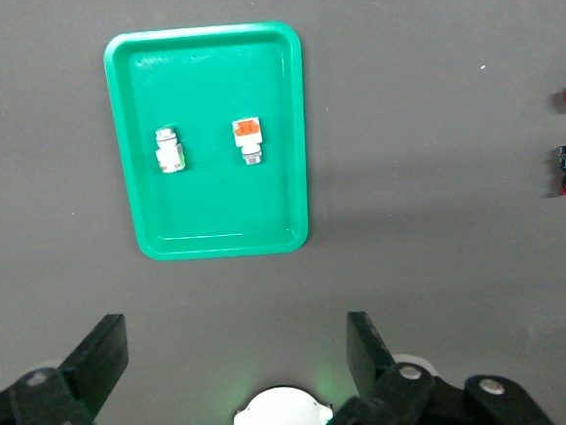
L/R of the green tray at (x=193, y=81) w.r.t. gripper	Left
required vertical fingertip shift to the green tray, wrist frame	Up 19.0 cm
